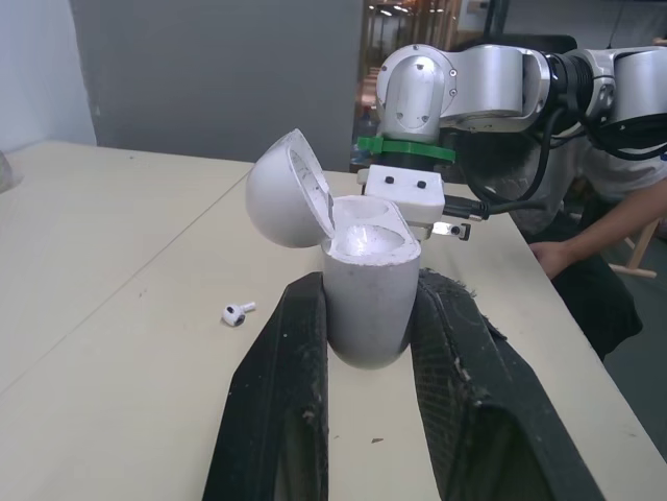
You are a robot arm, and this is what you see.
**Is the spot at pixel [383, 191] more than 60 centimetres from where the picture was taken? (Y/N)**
N

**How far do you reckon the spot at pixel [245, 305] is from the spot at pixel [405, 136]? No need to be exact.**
Best guess: 17 centimetres.

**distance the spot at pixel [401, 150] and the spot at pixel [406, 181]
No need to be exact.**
Somewhere around 3 centimetres.

